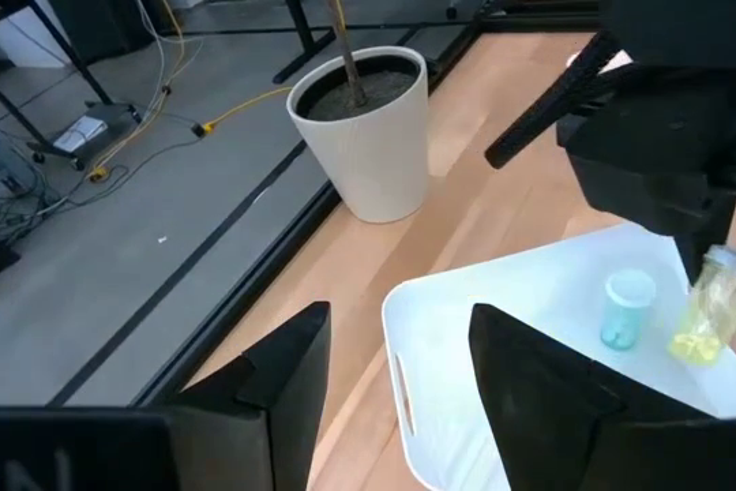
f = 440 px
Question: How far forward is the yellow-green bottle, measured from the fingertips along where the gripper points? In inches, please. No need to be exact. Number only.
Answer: 5

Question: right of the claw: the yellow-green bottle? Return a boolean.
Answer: true

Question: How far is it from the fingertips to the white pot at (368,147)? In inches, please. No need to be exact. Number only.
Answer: 12

